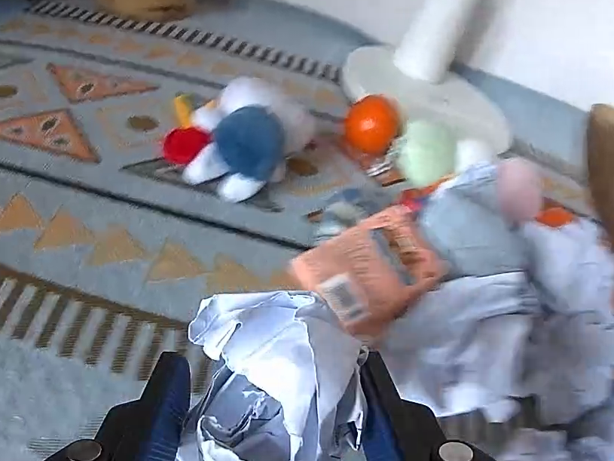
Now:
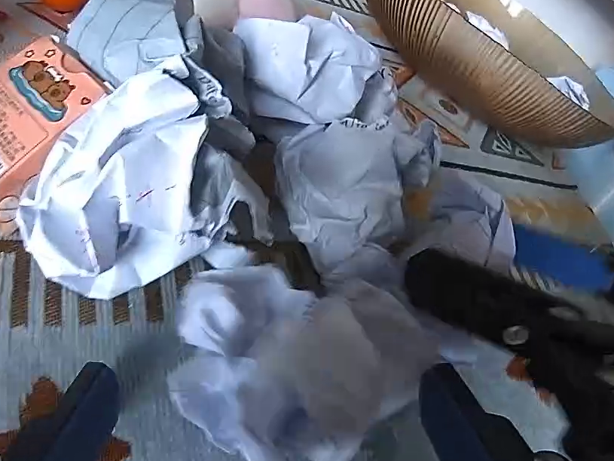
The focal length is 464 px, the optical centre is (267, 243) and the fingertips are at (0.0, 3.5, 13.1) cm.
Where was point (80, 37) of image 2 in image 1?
[434, 224]
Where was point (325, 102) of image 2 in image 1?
[575, 299]
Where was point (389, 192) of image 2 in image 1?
[605, 376]
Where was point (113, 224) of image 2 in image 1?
[454, 376]
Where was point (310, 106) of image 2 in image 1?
[564, 301]
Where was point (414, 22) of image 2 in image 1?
out of view
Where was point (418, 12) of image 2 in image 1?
out of view
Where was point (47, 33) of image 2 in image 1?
[352, 172]
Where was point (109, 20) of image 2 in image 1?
[457, 218]
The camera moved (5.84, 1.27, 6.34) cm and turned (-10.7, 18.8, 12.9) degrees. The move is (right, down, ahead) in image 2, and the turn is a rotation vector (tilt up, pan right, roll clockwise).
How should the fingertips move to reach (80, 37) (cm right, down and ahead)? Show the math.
Same point in image 1: (434, 224)
Lens distortion: too large to triangulate
Depth by eye: about 12.5 cm
Right of the camera: about -5.8 cm
Down from the camera: about -6.4 cm
From the fingertips = (right, down, depth) - fingertips = (-5.8, -6.4, 12.5) - (0.0, 3.5, 13.1) = (-5.8, -9.9, -0.6) cm
If I closed now, would that point be between the fingertips? no
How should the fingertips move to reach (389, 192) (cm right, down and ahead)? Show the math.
Same point in image 1: (605, 376)
Lens distortion: too large to triangulate
Depth by eye: about 14.4 cm
Right of the camera = (x - centre x) * depth / focal length = (389 - 267) * 14.4 / 464 = 3.8 cm
Down from the camera = (y - centre y) * depth / focal length = (192 - 243) * 14.4 / 464 = -1.6 cm
From the fingertips = (right, down, depth) - fingertips = (3.8, -1.6, 14.4) - (0.0, 3.5, 13.1) = (3.8, -5.1, 1.3) cm
If I closed now, would that point be between the fingertips? no
